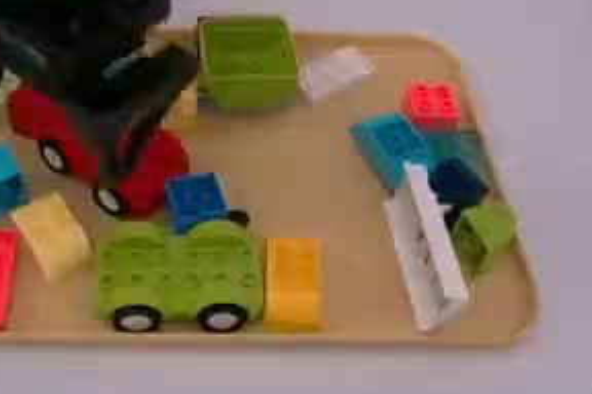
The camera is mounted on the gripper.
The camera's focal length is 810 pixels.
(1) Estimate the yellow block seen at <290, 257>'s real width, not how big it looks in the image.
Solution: 31mm
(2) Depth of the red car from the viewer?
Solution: 531mm
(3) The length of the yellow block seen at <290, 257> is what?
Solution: 54mm
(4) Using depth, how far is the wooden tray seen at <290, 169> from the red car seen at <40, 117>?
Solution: 171mm
